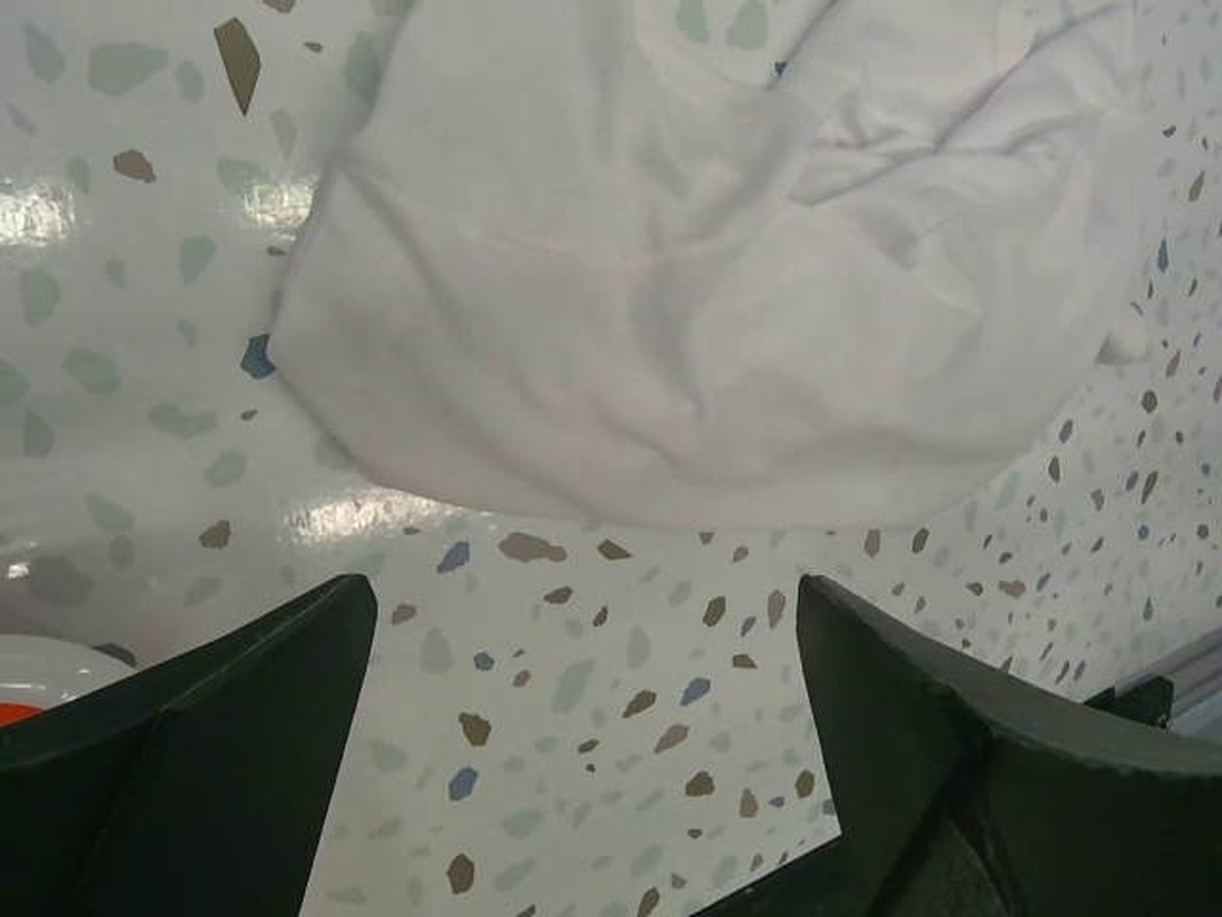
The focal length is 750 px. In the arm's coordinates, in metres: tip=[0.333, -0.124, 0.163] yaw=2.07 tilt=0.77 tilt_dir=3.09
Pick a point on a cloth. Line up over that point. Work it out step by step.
Cloth: at (608, 281)
Where the gripper would land: (415, 454)
Error right in the picture ≈ 0.077 m
Error up in the picture ≈ 0.064 m
Picture right, in the arm's axes = (cos(yaw), sin(yaw)) = (cos(2.07), sin(2.07)) = (-0.479, 0.878)
Picture up, in the arm's axes = (-sin(yaw), cos(yaw)) = (-0.878, -0.479)
Move = error right × picture right + error up × picture up = 0.077 × (-0.479, 0.878) + 0.064 × (-0.878, -0.479) = (-0.093, 0.037) m
Target = tip + move = (0.333, -0.124) + (-0.093, 0.037) = (0.240, -0.087) m
Distance to move = √((-0.093)² + 0.037²) = 0.100 m
Lined up already (within 0.02 m)? 0.100 ≥ 0.02, so no
